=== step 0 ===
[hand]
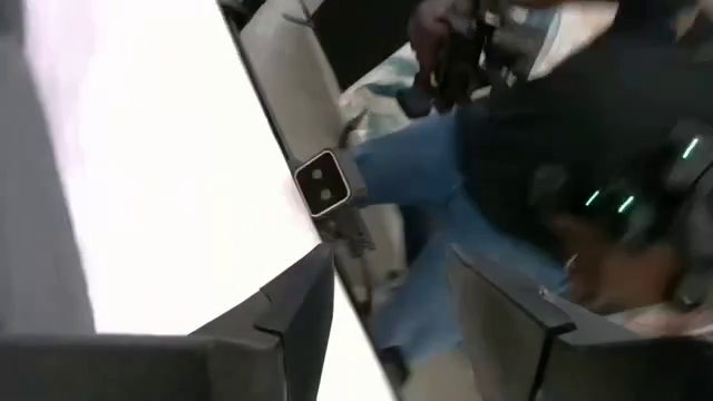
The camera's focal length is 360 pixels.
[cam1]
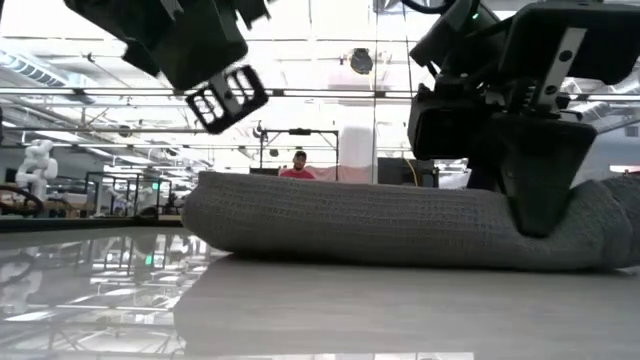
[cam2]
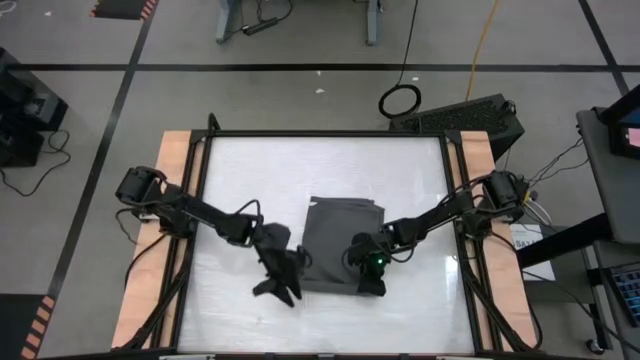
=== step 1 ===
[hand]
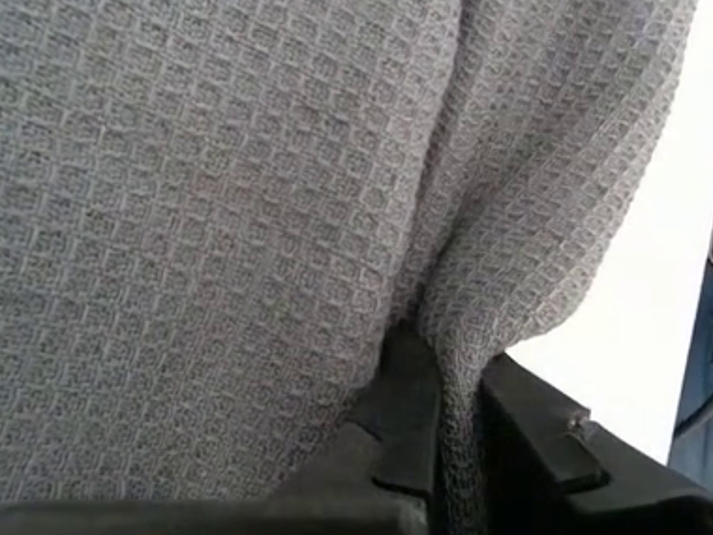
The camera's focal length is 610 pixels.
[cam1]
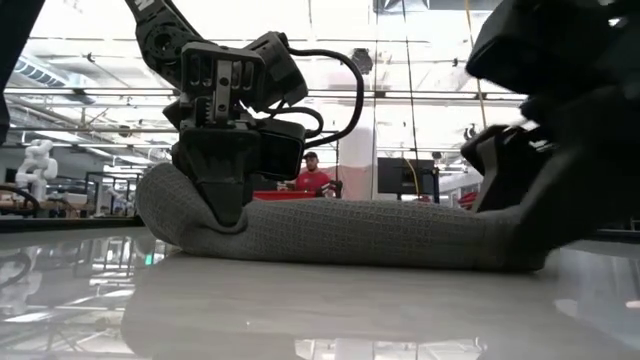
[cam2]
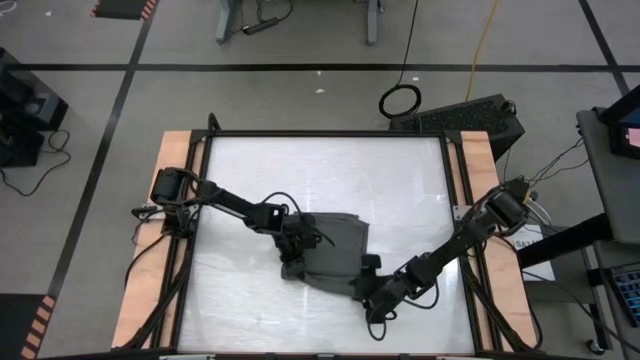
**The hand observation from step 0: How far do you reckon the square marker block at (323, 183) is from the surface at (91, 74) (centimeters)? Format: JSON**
{"estimate_cm": 16.3}

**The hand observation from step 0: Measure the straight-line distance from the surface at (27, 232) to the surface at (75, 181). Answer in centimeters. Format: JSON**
{"estimate_cm": 3.3}

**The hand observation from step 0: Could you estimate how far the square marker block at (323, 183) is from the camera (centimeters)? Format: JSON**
{"estimate_cm": 29.1}

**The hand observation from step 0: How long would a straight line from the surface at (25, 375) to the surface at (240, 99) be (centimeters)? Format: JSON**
{"estimate_cm": 29.1}

